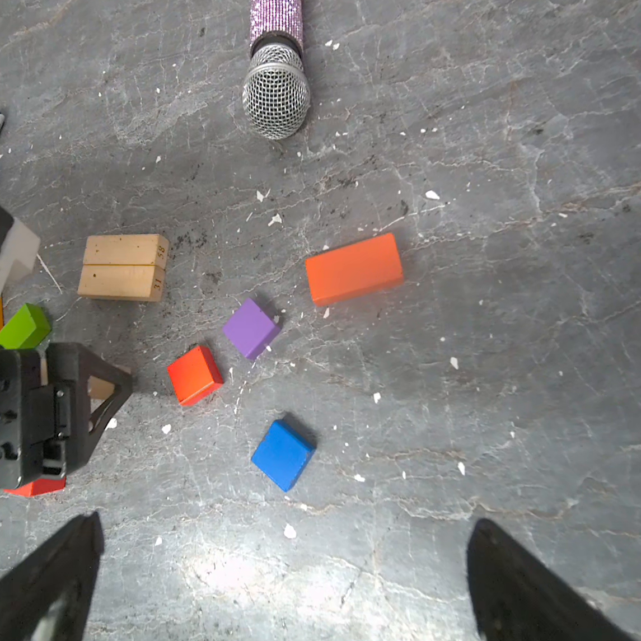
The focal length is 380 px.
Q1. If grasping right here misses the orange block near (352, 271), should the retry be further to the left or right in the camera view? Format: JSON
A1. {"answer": "right"}

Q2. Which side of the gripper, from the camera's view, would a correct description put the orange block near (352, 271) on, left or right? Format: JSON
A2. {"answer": "right"}

